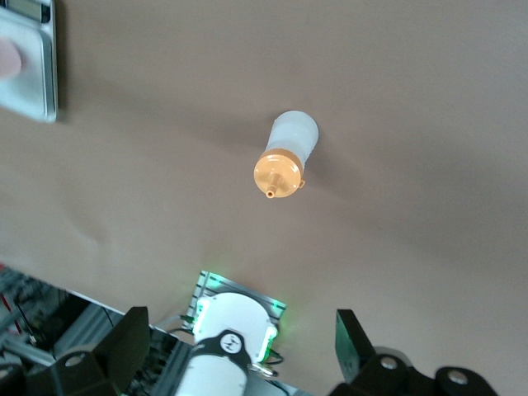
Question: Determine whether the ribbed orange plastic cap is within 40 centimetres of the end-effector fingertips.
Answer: Yes

